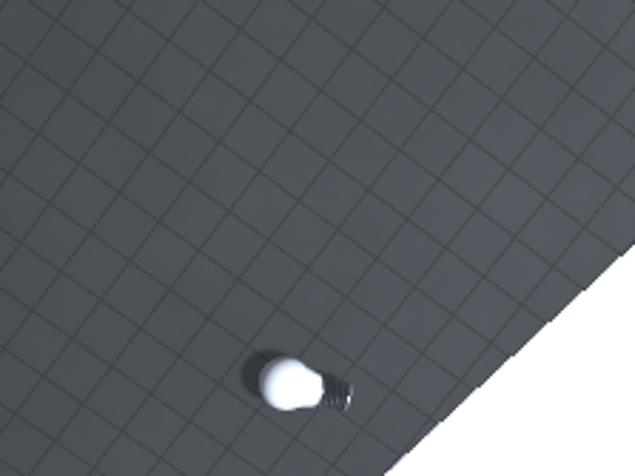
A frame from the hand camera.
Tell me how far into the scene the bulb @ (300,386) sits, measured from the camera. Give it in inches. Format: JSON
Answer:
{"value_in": 17.4}
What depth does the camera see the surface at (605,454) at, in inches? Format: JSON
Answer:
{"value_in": 19.2}
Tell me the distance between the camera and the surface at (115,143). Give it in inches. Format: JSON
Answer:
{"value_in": 17.0}
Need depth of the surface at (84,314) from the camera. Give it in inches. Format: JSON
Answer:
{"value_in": 17.4}
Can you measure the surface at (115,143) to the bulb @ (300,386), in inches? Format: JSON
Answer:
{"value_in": 4.6}
